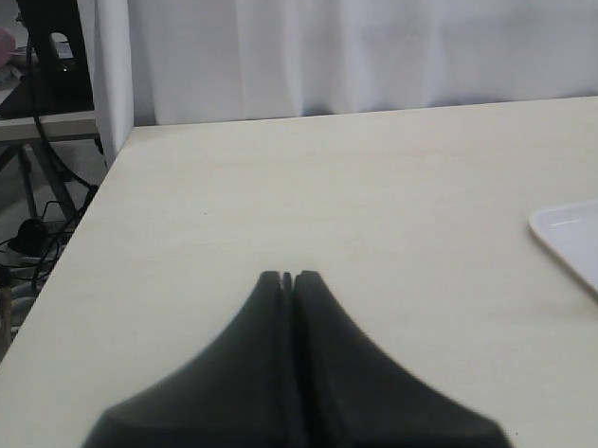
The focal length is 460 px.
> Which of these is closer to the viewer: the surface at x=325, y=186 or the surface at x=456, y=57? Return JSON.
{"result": "surface at x=325, y=186"}
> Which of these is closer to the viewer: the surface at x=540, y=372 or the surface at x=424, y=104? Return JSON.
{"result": "surface at x=540, y=372"}
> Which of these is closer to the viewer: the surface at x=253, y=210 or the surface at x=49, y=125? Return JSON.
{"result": "surface at x=253, y=210"}
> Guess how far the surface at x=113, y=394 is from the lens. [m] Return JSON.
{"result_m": 0.320}
